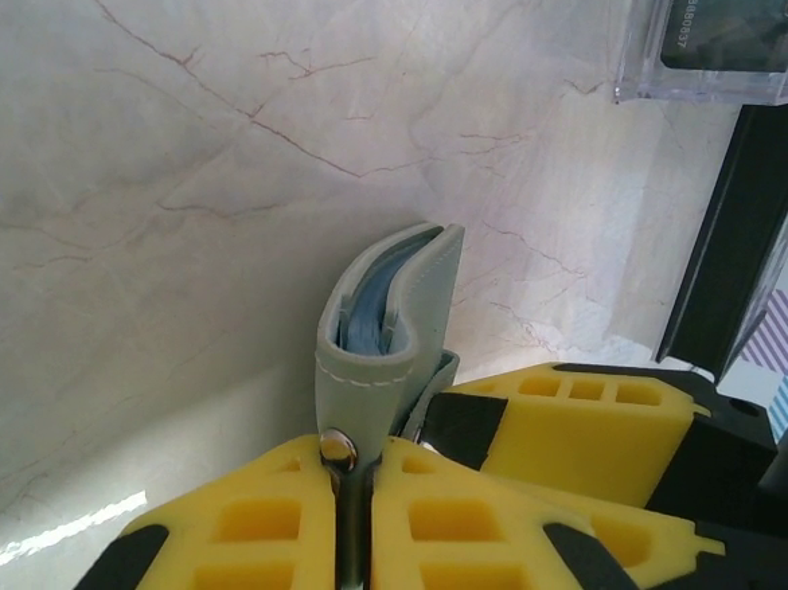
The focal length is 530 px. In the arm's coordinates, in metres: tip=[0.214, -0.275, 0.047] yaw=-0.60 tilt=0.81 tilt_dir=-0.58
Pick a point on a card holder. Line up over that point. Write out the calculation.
Card holder: pixel (391, 309)
Going straight down, the gripper lands at: (250, 394)
Error right in the image ≈ 0.015 m
Error up in the image ≈ 0.024 m
Image right, in the arm's axes = (cos(yaw), sin(yaw)) = (cos(-0.60), sin(-0.60)) = (0.825, -0.565)
Image up, in the arm's axes = (-sin(yaw), cos(yaw)) = (0.565, 0.825)
Move = error right · image right + error up · image up = 0.015 · (0.825, -0.565) + 0.024 · (0.565, 0.825) = (0.026, 0.011) m
New position = tip + move = (0.214, -0.275) + (0.026, 0.011) = (0.240, -0.264) m
Length of the move = √(0.026² + 0.011²) = 0.028 m
Lined up before the move (within 0.02 m)? 0.028 ≥ 0.02, so no
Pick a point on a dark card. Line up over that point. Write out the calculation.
Dark card: pixel (721, 12)
Going straight down, the gripper lands at: (250, 394)
Error right in the image ≈ 0.181 m
Error up in the image ≈ 0.073 m
Image right, in the arm's axes = (cos(yaw), sin(yaw)) = (cos(-0.60), sin(-0.60)) = (0.825, -0.565)
Image up, in the arm's axes = (-sin(yaw), cos(yaw)) = (0.565, 0.825)
Move = error right · image right + error up · image up = 0.181 · (0.825, -0.565) + 0.073 · (0.565, 0.825) = (0.191, -0.042) m
New position = tip + move = (0.214, -0.275) + (0.191, -0.042) = (0.405, -0.317) m
Length of the move = √(0.191² + (-0.042)²) = 0.196 m
Lined up before the move (within 0.02 m)? 0.196 ≥ 0.02, so no
